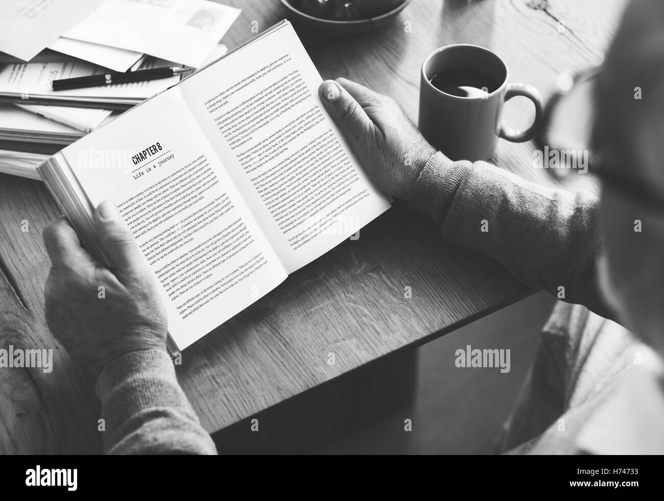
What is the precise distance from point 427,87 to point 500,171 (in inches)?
6.3

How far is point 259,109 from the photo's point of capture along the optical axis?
0.78 metres

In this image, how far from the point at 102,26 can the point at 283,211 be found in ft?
1.54

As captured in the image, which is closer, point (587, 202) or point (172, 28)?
point (587, 202)

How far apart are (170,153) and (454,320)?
0.44m

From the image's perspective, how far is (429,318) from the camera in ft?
2.44

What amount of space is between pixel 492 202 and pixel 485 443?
92 centimetres

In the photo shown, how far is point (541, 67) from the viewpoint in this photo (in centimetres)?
96

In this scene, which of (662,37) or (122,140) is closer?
(662,37)

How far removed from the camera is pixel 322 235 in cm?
77

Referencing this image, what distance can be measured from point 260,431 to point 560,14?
3.50ft

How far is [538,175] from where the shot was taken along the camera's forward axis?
852mm

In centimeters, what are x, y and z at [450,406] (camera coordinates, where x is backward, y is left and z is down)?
(-152, -32, 43)

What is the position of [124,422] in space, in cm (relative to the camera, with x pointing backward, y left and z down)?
(-63, 24, 19)

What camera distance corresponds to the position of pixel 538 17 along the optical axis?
1.02m

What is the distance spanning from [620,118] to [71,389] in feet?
2.18

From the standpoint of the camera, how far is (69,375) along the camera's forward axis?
27.6 inches

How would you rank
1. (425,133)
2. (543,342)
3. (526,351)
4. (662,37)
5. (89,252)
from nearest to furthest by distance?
(662,37), (89,252), (425,133), (543,342), (526,351)

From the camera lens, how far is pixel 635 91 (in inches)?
12.2

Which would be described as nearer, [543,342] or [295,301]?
[295,301]

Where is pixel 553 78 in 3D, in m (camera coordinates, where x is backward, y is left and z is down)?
(-0.94, -0.38, -0.29)

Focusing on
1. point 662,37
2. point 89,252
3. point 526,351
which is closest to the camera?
point 662,37

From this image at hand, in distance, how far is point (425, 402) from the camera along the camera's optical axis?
1527mm
